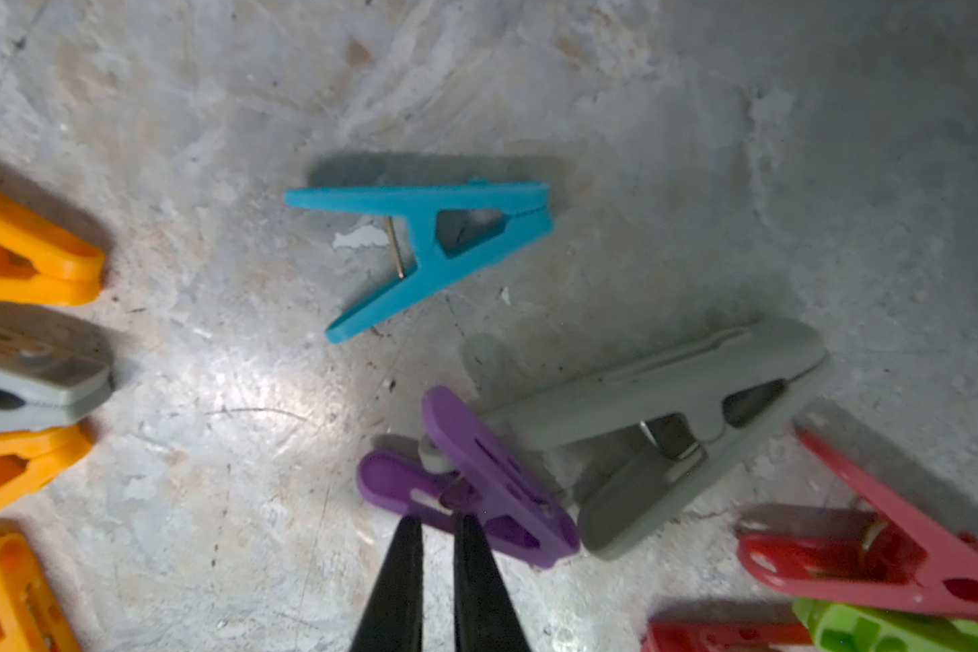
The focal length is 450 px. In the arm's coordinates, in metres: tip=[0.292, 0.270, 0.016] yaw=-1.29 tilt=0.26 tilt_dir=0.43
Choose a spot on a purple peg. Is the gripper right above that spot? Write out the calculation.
Purple peg: pixel (527, 525)
Going straight down, the gripper lands at: (428, 506)
Offset right in the image ≈ 0.021 m
Offset up in the image ≈ 0.004 m
Image right, in the arm's axes = (cos(yaw), sin(yaw)) = (cos(-1.29), sin(-1.29)) = (0.277, -0.961)
Image up, in the arm's axes = (-sin(yaw), cos(yaw)) = (0.961, 0.277)
Move = offset right × image right + offset up × image up = 0.021 × (0.277, -0.961) + 0.004 × (0.961, 0.277) = (0.010, -0.019) m
New position = tip + move = (0.292, 0.270) + (0.010, -0.019) = (0.302, 0.251) m
Distance to move = √(0.010² + (-0.019)²) = 0.021 m
Lined up (within 0.02 m)? 0.021 ≥ 0.02, so no
